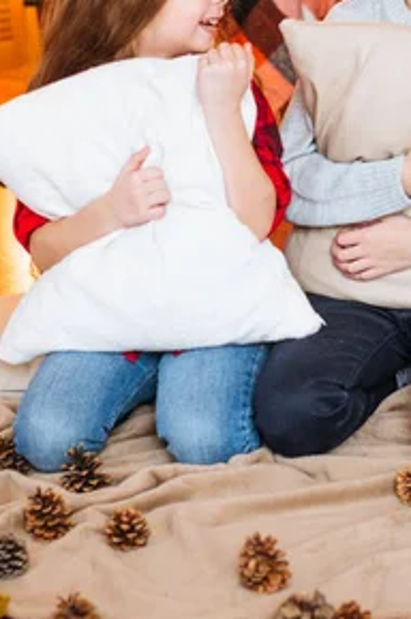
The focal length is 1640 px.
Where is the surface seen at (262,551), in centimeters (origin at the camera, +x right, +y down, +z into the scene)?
(5, 23, 159)

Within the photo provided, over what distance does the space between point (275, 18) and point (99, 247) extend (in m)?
1.94

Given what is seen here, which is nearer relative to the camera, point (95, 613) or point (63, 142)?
point (95, 613)

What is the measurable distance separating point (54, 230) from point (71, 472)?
31 cm

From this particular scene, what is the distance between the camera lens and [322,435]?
73.9 inches

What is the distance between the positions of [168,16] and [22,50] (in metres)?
3.50

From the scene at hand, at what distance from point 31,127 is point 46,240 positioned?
0.15m

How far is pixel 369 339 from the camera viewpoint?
1.94m

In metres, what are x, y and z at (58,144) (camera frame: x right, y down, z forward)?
(-0.17, -0.19, 1.92)

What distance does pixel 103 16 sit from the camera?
1983 mm

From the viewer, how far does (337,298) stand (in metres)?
2.00

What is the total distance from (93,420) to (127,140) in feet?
1.09

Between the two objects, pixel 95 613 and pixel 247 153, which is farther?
pixel 247 153

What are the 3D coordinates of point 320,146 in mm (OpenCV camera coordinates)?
(141, -200, 2002)

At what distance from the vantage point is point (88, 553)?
5.50 feet

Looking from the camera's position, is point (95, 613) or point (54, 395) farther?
point (54, 395)

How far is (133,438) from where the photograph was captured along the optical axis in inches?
79.8

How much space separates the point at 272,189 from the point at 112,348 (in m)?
0.27

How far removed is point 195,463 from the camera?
1.90 metres

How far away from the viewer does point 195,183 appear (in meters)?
1.91

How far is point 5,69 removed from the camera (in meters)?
5.30
